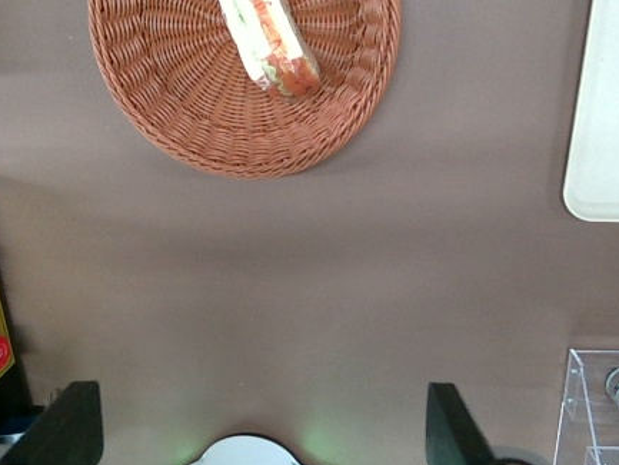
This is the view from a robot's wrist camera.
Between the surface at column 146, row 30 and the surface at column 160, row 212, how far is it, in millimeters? Roughly 201mm.
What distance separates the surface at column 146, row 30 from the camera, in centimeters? Roughly 55.7cm.
